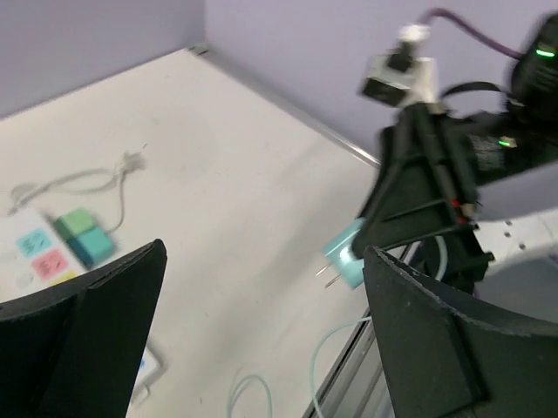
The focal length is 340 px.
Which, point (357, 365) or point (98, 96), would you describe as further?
point (98, 96)

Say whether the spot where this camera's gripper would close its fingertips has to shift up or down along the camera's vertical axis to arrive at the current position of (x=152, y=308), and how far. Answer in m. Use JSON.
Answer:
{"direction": "down", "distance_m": 0.021}

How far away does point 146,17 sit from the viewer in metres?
0.719

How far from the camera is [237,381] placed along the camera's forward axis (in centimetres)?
43.3

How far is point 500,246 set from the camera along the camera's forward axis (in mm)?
436

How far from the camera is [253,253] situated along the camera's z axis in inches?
21.48

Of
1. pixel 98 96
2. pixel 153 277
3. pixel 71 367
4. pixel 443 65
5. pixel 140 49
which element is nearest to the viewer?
pixel 71 367

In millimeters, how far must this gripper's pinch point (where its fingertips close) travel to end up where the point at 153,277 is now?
47

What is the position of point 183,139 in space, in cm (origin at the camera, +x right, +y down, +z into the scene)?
(-18.3, -13.9, 66.2)

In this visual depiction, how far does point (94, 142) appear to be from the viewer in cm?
61.3

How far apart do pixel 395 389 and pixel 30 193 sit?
602mm

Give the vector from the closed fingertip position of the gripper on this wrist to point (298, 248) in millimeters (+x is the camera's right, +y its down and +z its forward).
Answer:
(41, 45, 420)

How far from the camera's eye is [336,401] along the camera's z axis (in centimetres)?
44.2

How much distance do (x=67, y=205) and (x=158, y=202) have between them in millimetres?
136

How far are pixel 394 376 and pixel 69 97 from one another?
76.8 centimetres

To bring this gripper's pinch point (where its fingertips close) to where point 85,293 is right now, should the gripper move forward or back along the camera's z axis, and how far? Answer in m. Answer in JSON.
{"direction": "back", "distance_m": 0.060}

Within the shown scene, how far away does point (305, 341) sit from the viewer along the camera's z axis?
1.574 feet

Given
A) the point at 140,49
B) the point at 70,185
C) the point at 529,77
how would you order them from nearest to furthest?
the point at 529,77
the point at 70,185
the point at 140,49

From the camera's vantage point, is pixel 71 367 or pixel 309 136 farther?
pixel 309 136

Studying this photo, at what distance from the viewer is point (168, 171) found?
0.608m

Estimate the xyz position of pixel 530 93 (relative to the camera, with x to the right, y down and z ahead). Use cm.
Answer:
(17.9, -8.3, 23.9)

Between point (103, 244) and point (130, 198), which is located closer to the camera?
point (103, 244)

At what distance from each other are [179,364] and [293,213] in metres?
0.303

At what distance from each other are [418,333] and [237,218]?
502 millimetres

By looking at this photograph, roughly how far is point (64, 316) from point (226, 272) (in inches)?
17.50

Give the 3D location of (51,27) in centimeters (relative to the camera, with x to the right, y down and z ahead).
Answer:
(-38.8, -31.6, 58.0)

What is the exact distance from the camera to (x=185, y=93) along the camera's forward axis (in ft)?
2.443
